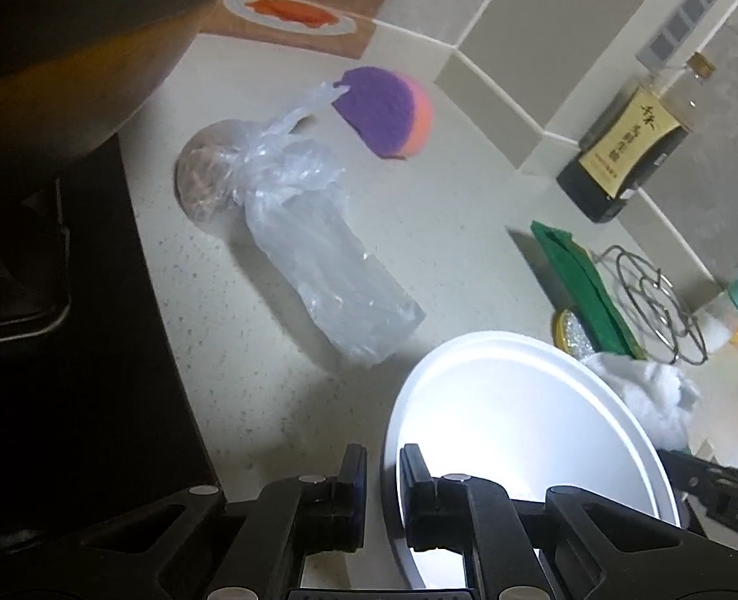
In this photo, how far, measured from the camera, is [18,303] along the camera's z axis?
0.174m

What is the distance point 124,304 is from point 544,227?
1.117ft

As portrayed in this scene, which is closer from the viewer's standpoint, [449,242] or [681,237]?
[449,242]

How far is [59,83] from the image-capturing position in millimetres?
85

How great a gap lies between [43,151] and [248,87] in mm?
332

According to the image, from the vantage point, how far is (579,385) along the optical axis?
0.663 feet

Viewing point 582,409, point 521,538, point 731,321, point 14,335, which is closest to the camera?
point 521,538

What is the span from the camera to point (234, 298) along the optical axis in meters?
0.249

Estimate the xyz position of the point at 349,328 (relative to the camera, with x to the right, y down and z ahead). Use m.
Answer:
(-0.009, 0.012, 0.216)

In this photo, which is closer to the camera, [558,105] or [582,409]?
[582,409]

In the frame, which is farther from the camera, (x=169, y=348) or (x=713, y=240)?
(x=713, y=240)

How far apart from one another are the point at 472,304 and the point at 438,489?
24.3 centimetres

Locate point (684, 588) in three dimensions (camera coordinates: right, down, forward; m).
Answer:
(0.046, 0.041, 0.052)

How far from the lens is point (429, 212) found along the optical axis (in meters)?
0.394

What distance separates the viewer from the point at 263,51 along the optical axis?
1.516ft

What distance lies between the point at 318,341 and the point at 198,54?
0.319 meters

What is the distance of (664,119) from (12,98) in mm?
607

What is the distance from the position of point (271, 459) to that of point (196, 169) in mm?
168

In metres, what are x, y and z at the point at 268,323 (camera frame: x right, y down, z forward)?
(-0.051, 0.012, 0.249)

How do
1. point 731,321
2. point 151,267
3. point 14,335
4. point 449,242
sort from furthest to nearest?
point 731,321, point 449,242, point 151,267, point 14,335

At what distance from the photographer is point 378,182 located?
389 millimetres

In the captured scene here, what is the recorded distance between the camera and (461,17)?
1.898ft

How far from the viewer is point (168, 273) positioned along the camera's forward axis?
23.9 cm
